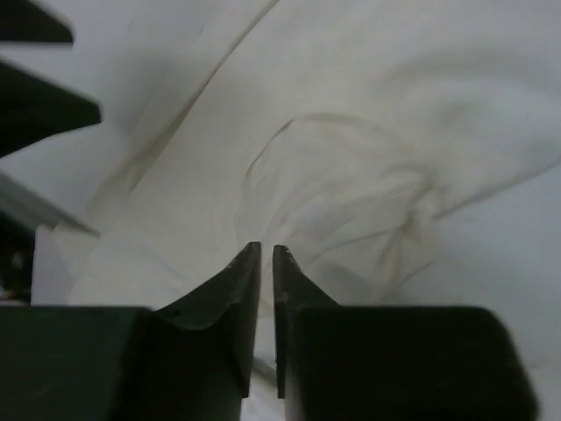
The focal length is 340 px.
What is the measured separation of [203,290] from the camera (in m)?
0.10

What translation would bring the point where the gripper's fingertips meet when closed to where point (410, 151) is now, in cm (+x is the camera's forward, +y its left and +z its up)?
(5.9, -8.5, 5.6)

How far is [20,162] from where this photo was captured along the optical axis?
39.9 cm

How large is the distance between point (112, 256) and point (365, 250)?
0.849ft

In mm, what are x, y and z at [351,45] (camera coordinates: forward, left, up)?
(213, -44, 107)

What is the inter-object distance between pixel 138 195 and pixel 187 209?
58 millimetres

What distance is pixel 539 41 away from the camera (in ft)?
0.56

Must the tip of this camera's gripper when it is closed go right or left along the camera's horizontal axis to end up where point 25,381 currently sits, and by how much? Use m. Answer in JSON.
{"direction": "left", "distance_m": 0.020}

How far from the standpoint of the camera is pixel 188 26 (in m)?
0.26

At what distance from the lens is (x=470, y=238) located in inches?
7.92

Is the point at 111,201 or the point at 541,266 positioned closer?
the point at 541,266

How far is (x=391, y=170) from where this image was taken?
0.704 ft

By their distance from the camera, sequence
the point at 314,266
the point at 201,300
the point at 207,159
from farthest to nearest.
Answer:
the point at 207,159
the point at 314,266
the point at 201,300

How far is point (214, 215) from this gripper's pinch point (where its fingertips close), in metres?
0.14

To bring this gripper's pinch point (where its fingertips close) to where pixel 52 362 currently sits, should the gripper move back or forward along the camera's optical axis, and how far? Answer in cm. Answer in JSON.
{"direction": "back", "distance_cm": 11.1}

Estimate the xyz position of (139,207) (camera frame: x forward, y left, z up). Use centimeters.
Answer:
(32.1, 13.2, 0.8)

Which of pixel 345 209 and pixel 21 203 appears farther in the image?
pixel 21 203

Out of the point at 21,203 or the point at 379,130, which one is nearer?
the point at 379,130

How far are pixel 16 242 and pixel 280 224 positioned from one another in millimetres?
378

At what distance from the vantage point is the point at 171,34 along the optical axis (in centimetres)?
27.3

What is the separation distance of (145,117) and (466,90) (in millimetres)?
249

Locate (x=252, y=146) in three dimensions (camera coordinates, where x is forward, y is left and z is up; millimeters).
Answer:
(256, 21, 51)

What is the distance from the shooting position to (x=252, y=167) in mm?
259

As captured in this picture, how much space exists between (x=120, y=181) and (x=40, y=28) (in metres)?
0.15

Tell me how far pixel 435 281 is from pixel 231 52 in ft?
0.70

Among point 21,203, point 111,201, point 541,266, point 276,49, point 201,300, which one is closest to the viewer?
point 201,300

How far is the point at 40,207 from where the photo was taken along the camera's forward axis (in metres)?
0.40
